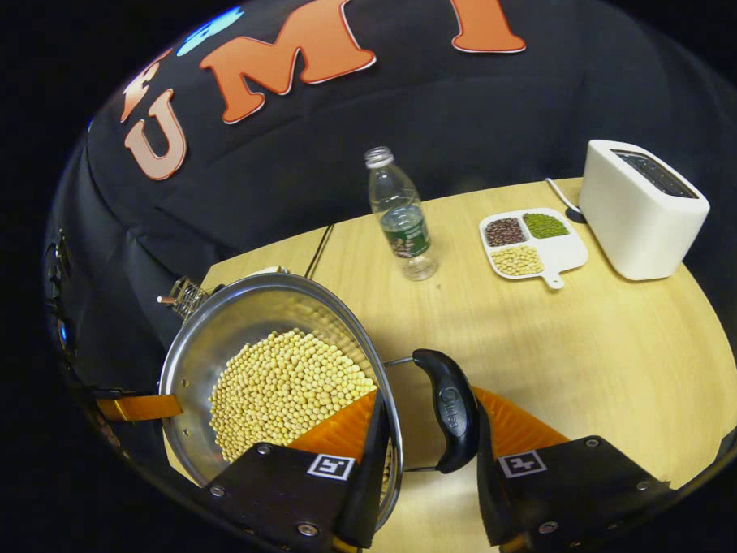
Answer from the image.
depth of pixel 342,136
Report lengths in millimeters. Leave out the unit.
Answer:
465
How long would a straight line from pixel 438,373 to pixel 236,410 be in millimeters? Leave out the unit.
Answer:
222
For this image, determine the depth of pixel 236,410. Report lengths in millimeters. Leave out the unit.
Answer:
209
what is distance of pixel 317,440 to the camera
Report lengths in millimeters. Leave out the unit.
Answer:
90
Please estimate how far pixel 317,440 lies from pixel 294,365. Report lengths in millimeters. Leave out the unit.
Answer:
140
Find the depth of pixel 509,428. Report lengths in millimeters. Leave out the unit.
Answer:
81
I need the actual distance from pixel 342,136 to pixel 346,91, not the on-screen one. Report lengths in millimeters. Leave out the unit.
Answer:
112
